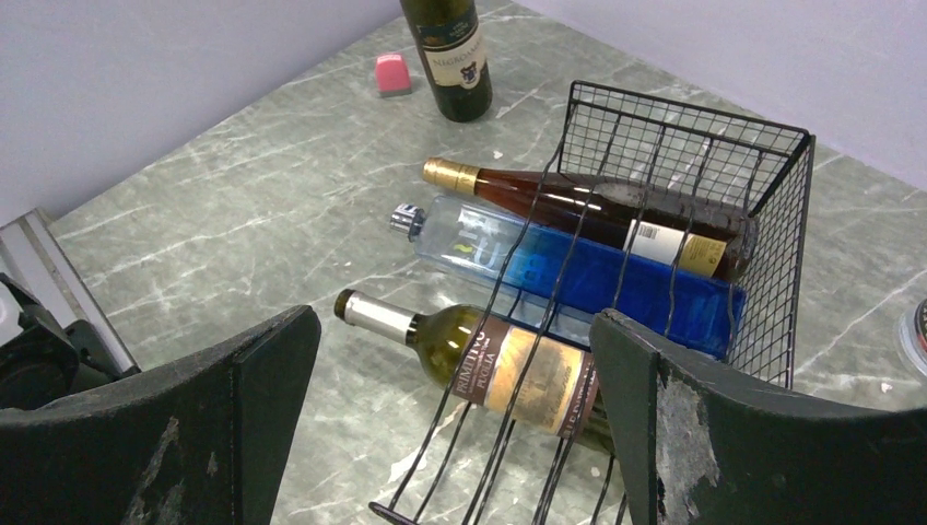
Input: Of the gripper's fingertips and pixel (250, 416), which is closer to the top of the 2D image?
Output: the gripper's fingertips
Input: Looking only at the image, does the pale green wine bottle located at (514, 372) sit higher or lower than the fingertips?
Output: lower
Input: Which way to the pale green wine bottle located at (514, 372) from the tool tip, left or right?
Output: right
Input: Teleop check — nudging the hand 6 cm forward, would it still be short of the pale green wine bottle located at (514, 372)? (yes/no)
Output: yes
